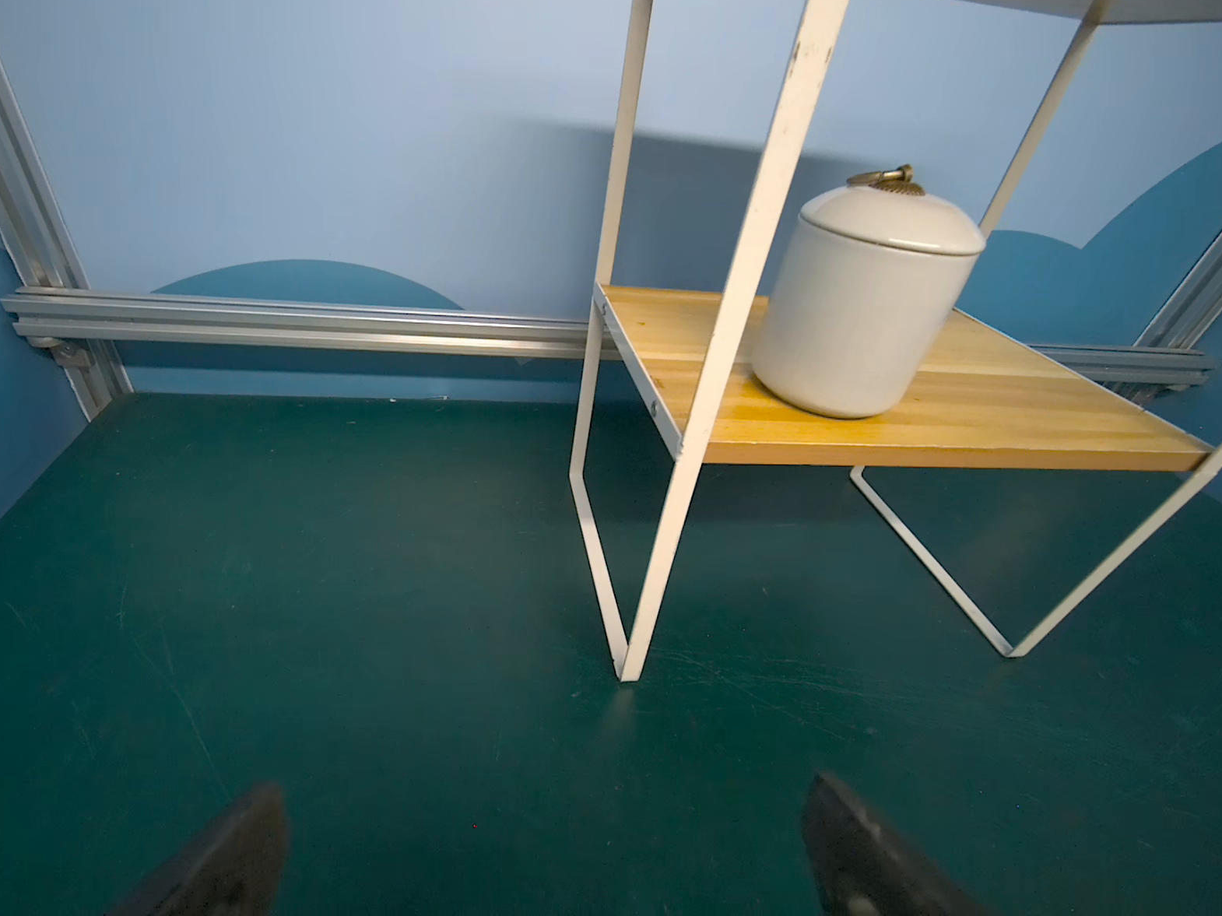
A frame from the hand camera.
Operator: Tell me if the white canister would slide into a 4.9cm opening without touching the sides. Reply YES or NO.
Robot: NO
Operator: what is distance of the white canister to the camera
Robot: 20.7cm
